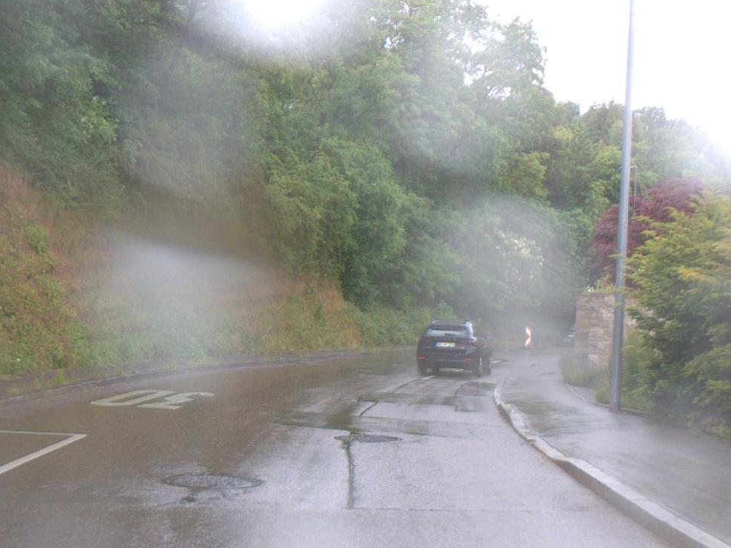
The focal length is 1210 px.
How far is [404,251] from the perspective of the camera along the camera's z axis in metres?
60.6

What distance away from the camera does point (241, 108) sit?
41025mm

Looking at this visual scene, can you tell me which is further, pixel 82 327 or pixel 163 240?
pixel 163 240

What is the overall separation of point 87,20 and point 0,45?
331 inches

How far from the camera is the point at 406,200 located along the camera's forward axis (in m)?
54.0

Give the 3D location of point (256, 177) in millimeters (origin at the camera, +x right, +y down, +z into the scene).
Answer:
(-3899, -3296, 43211)

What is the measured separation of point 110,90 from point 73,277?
888 cm

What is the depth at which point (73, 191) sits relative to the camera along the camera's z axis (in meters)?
28.4

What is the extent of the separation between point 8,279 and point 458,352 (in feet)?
43.4

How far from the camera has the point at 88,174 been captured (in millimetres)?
29974

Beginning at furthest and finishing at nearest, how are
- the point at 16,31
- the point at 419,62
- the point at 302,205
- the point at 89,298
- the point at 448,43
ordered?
1. the point at 448,43
2. the point at 419,62
3. the point at 302,205
4. the point at 89,298
5. the point at 16,31

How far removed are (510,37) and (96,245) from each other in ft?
150

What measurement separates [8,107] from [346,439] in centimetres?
1488

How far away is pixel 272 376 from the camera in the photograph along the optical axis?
4088cm

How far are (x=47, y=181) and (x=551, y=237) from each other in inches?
2022

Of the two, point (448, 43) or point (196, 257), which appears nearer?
point (196, 257)

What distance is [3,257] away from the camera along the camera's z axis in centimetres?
2348

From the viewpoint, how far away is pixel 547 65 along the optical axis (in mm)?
73402

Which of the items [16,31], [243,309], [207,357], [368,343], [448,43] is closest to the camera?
[16,31]

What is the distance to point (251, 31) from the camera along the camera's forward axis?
123 feet

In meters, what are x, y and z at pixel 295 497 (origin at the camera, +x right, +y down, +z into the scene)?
(-0.55, 1.67, 9.45)

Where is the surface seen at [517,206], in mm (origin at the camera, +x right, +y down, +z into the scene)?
(9398, -4025, 75685)

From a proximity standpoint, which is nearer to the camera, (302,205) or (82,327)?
(82,327)
